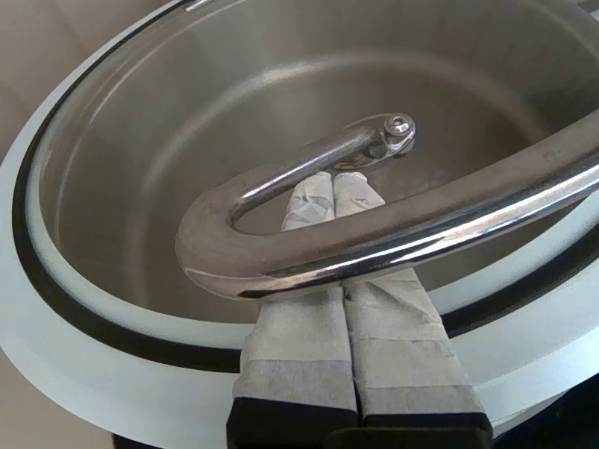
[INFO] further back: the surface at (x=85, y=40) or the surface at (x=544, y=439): the surface at (x=85, y=40)
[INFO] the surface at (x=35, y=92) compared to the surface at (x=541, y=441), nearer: the surface at (x=541, y=441)
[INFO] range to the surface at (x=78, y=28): 15.6 in
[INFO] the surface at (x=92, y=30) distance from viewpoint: 15.8 in
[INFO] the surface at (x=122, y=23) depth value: 16.0 in
